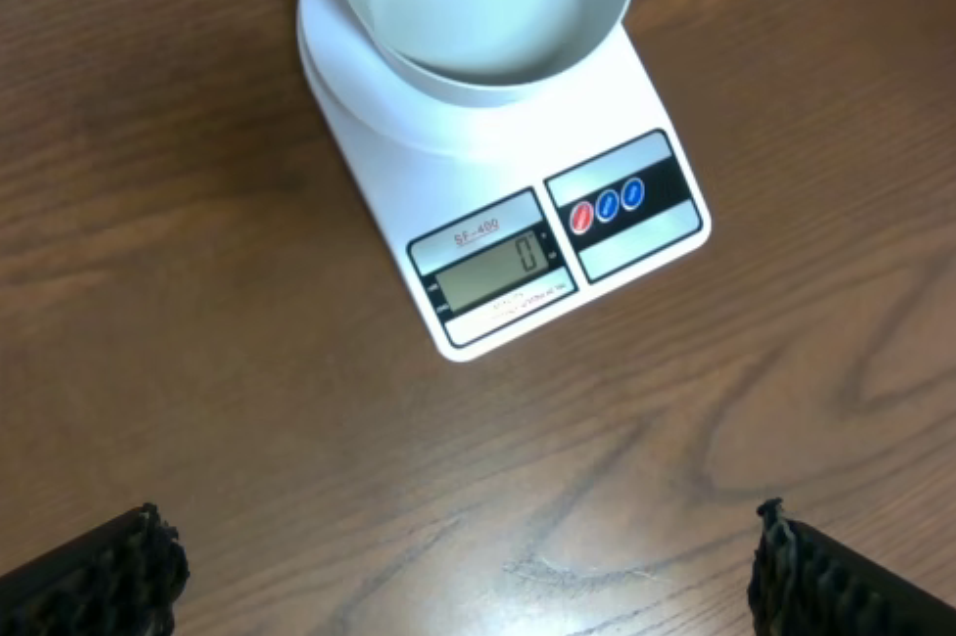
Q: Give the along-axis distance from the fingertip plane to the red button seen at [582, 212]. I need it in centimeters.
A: 23.1 centimeters
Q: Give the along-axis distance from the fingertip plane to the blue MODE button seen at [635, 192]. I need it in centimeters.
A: 23.9 centimeters
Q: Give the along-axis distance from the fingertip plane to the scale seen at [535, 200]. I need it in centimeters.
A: 23.1 centimeters
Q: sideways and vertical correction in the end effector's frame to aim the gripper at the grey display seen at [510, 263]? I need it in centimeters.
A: 1.7 centimeters to the right, 3.2 centimeters down
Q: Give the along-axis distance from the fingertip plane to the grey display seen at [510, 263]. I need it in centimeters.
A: 21.6 centimeters
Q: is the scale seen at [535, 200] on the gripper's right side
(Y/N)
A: Y
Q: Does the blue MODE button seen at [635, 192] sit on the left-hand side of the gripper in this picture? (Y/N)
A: N
